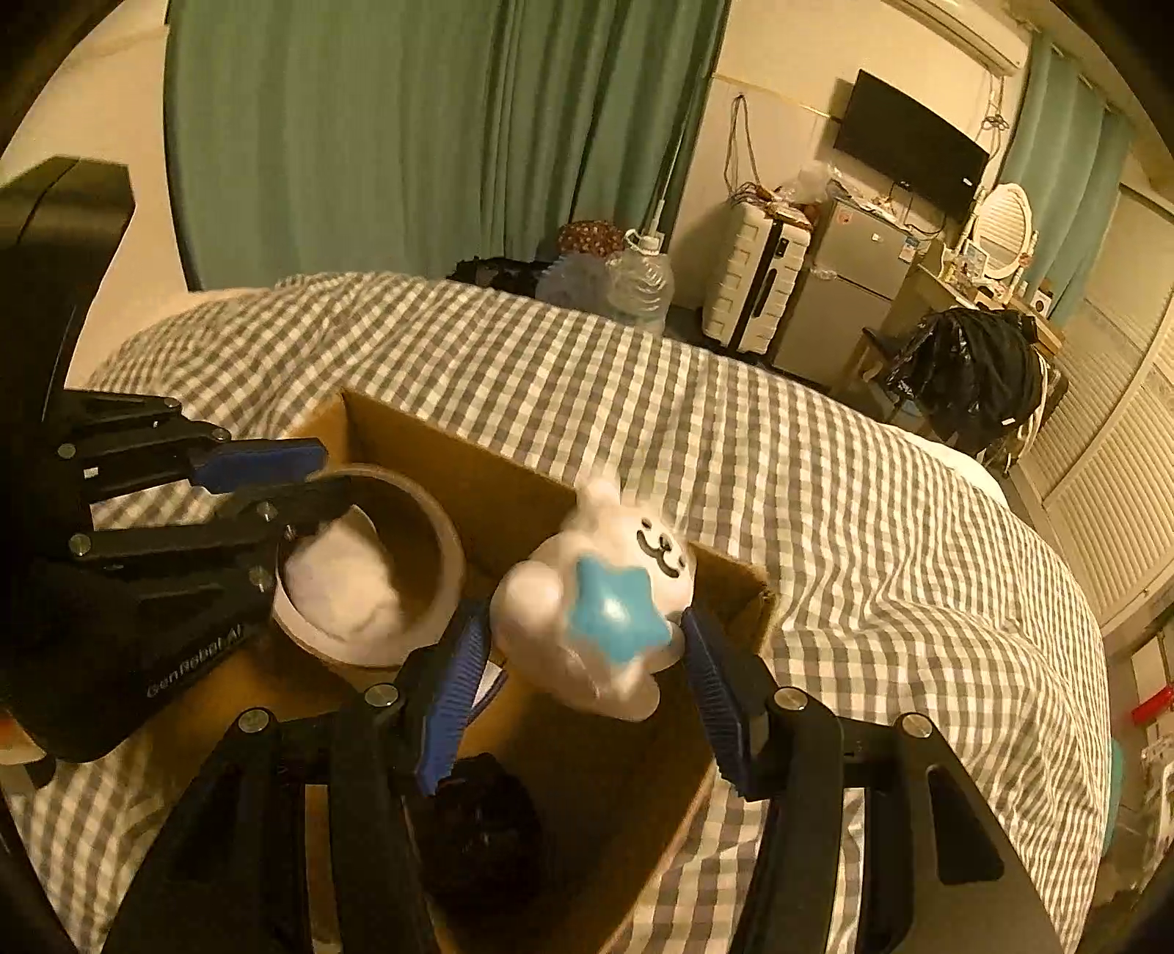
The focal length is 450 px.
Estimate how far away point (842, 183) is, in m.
1.295
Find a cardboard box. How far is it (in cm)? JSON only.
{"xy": [617, 793], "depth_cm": 18.1}
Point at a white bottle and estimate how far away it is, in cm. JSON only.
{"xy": [637, 273], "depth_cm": 135.0}
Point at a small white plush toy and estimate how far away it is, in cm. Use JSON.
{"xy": [585, 617], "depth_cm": 9.4}
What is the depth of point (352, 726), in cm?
6.4
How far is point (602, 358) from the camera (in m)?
0.364
